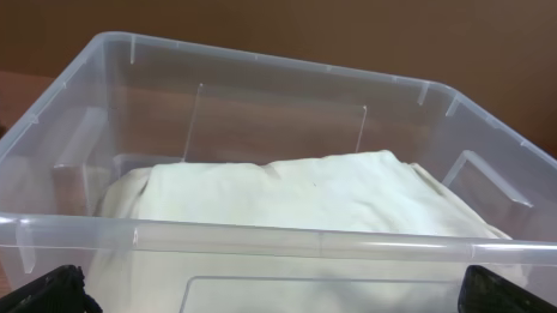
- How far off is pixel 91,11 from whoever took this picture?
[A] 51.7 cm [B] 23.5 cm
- A
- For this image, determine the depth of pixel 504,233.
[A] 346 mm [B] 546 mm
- A
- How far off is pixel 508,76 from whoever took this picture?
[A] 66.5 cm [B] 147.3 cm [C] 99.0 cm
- A
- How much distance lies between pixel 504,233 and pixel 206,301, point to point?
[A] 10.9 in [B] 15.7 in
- A
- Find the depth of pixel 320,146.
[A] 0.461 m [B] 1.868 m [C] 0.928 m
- A
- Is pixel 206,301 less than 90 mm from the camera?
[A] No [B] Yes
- A
